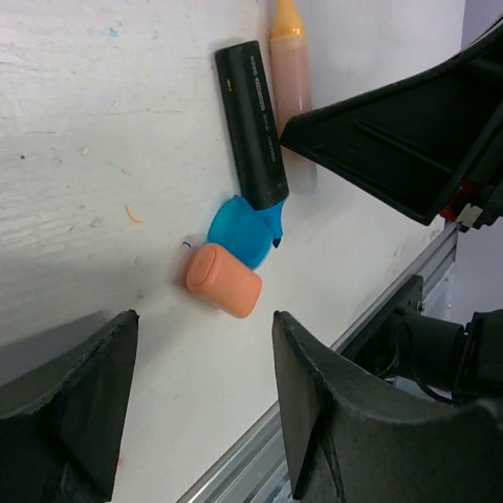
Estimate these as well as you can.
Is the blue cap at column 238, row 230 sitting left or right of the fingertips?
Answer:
right
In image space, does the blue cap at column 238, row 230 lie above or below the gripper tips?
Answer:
above
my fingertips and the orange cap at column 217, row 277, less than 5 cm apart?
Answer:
yes
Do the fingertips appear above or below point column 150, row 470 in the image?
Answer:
above
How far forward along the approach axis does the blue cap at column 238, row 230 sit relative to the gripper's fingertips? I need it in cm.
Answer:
~5.7 cm
